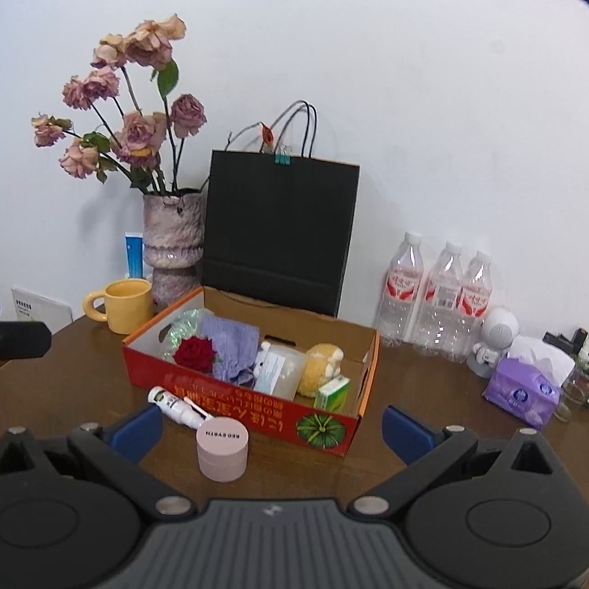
The pink round jar at (x=223, y=453) or the yellow plush at (x=321, y=369), farther from camera? Of the pair the pink round jar at (x=223, y=453) and the yellow plush at (x=321, y=369), the one farther out is the yellow plush.
How much is the width of the pink round jar at (x=223, y=453)? A rough figure will do. The estimated width of the pink round jar at (x=223, y=453) is 5 centimeters.
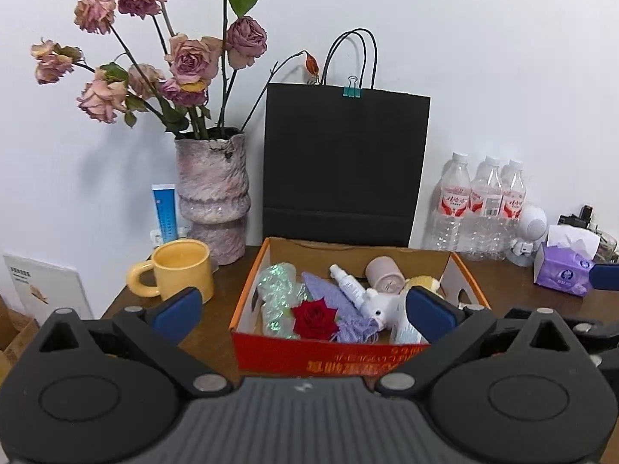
The open cardboard box at (x=329, y=356) or the yellow mug at (x=178, y=275), farther from camera? Of the pair the open cardboard box at (x=329, y=356) and the yellow mug at (x=178, y=275), the one farther out is the yellow mug.
How much is the width of the black paper bag at (x=342, y=166)? A rough figure will do. The estimated width of the black paper bag at (x=342, y=166) is 25 centimeters.
